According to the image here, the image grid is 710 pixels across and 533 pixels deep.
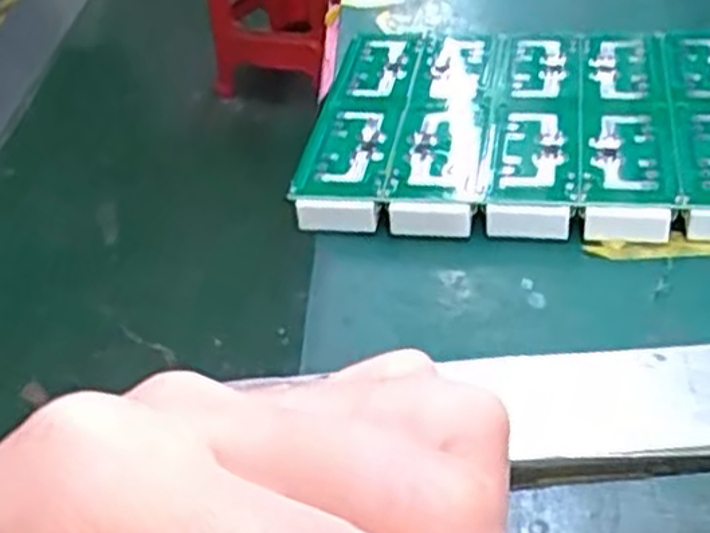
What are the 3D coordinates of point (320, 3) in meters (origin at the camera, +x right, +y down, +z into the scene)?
(-0.077, -0.584, 2.154)

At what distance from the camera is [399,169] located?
27.9 cm

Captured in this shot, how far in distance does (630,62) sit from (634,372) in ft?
0.472

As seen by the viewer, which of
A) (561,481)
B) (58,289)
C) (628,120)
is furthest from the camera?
(58,289)

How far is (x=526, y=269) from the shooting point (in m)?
0.260

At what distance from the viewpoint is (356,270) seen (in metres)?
0.274

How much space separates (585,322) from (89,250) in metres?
1.651

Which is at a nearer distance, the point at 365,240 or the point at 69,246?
the point at 365,240

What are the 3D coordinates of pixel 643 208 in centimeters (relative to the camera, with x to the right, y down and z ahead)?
(7.6, -1.5, 25.3)

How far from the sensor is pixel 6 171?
6.570ft

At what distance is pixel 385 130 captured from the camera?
0.296 meters

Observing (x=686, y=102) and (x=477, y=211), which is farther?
(x=686, y=102)

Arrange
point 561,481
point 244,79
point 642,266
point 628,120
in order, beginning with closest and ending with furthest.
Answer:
point 561,481
point 642,266
point 628,120
point 244,79

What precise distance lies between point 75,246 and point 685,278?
5.508 feet

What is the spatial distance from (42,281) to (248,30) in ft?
2.852

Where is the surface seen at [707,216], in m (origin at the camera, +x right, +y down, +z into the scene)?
(0.093, -0.013, 0.251)

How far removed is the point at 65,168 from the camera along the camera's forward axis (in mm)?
1926

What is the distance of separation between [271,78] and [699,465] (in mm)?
2074

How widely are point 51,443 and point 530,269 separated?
16.6cm

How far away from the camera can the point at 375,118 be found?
299 mm

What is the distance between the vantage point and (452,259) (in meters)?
0.269

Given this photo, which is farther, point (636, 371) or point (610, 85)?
point (610, 85)

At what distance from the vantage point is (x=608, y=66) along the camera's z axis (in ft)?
1.055
